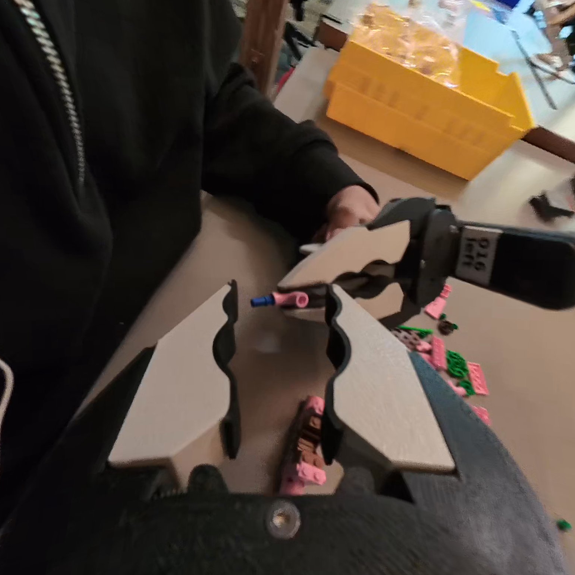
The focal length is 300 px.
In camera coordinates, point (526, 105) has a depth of four hundred seventy-five millimetres.
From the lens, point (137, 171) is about two hundred twelve millimetres away.
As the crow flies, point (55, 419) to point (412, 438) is two hundred twenty millimetres.
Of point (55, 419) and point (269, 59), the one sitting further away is point (269, 59).
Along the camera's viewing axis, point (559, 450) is two hundred seventy-nine millimetres out.
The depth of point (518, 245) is one hundred ninety-six millimetres.
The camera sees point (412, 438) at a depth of sixty-five millimetres.
